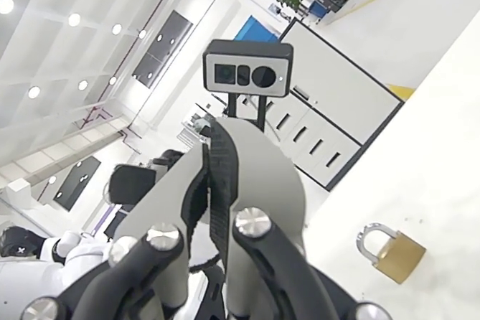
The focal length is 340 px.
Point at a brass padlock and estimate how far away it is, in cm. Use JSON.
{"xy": [397, 260], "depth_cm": 33.7}
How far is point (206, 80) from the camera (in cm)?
27.2
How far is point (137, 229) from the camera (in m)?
0.09
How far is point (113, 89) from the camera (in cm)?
729.6
